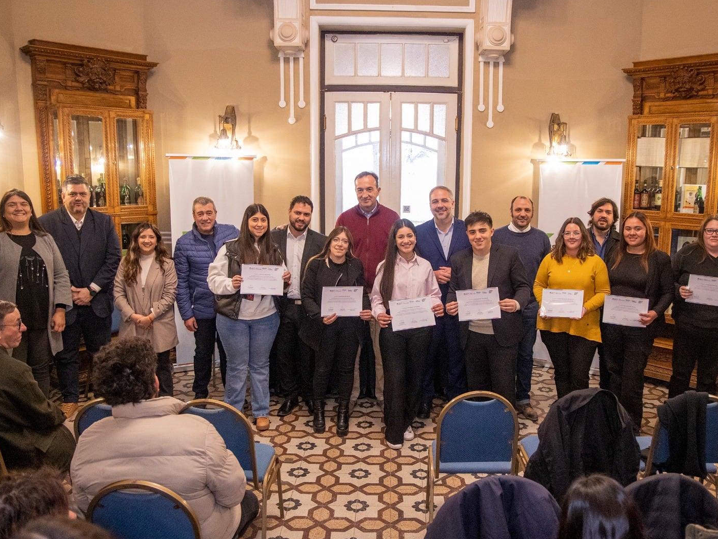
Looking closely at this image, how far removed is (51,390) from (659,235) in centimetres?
573

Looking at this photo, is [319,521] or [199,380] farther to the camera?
[199,380]

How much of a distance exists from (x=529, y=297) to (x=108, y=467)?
280 centimetres

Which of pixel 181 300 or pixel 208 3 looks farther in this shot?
pixel 208 3

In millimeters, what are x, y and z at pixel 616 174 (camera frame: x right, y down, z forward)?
(2458, -902, 5811)

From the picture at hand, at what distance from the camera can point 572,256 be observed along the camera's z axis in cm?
408

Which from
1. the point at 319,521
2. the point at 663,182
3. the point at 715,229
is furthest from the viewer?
the point at 663,182

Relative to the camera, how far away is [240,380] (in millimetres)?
4255

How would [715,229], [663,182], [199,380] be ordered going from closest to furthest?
[715,229]
[199,380]
[663,182]

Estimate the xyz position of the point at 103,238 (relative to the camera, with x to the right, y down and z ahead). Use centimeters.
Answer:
(-194, -23, 467)

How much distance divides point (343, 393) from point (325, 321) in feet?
1.95

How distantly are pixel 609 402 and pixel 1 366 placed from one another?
8.76 feet

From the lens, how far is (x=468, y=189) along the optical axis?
21.2ft

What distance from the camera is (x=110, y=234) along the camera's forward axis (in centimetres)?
472

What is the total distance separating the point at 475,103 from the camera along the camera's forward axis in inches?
251

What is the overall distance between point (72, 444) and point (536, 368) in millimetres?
4284

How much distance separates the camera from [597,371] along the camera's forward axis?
5682 millimetres

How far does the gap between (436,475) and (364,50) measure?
4.85 metres

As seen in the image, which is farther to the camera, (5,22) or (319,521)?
(5,22)

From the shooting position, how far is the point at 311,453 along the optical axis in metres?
4.04

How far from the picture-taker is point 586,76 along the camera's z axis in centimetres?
631

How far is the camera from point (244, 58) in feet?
21.0

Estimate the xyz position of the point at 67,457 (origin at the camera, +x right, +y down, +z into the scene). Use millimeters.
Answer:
(-1412, 911, 2977)
